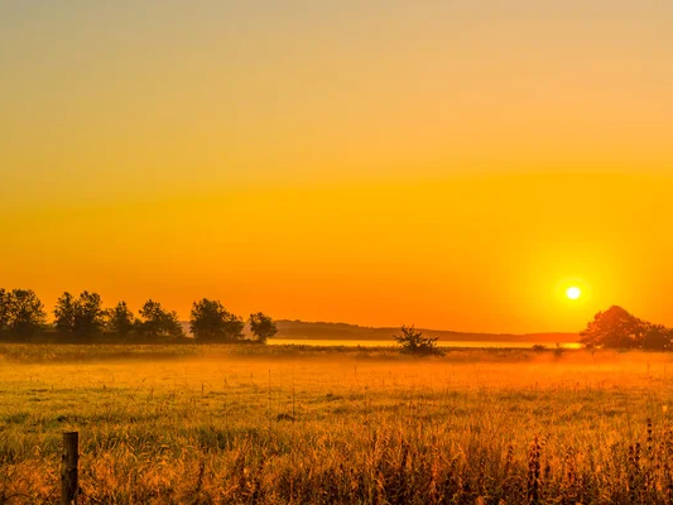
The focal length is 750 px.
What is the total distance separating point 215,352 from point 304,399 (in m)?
48.9

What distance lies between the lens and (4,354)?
60.4 meters

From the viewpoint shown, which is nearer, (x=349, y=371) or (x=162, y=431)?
(x=162, y=431)

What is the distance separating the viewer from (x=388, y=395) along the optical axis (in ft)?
87.7

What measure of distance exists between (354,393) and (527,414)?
7.87 metres

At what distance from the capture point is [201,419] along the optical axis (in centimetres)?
1972

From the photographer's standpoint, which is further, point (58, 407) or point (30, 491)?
point (58, 407)

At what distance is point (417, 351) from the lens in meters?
63.1

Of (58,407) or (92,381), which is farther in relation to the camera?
(92,381)

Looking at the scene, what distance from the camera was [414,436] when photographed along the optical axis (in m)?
12.8

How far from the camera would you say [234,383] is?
3245 centimetres

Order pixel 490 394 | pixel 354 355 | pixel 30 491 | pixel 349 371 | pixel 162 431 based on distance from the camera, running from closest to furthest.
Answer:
pixel 30 491, pixel 162 431, pixel 490 394, pixel 349 371, pixel 354 355

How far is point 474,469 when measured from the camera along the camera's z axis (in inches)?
447

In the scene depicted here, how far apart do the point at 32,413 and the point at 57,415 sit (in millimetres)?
1052

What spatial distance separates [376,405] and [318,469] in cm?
1206

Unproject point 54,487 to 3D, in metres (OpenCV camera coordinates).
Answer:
(-3.83, 3.21, 10.20)

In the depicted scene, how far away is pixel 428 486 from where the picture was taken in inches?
424

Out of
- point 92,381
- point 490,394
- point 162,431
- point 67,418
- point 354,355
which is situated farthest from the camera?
point 354,355

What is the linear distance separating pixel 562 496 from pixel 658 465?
1.75 metres

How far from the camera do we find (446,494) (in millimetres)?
10920

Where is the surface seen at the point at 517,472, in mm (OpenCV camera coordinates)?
(2683, 3275, 11167)

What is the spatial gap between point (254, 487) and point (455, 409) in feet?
42.3

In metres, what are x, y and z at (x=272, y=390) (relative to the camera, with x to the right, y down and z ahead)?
(-2.43, 5.22, 28.30)
